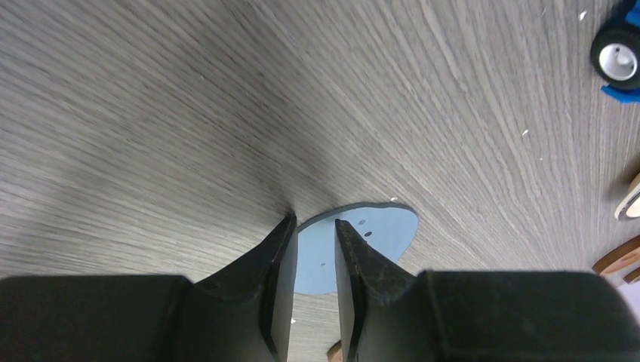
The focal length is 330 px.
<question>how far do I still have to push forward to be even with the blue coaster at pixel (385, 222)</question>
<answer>0.014 m</answer>
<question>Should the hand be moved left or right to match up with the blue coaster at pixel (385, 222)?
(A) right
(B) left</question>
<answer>A</answer>
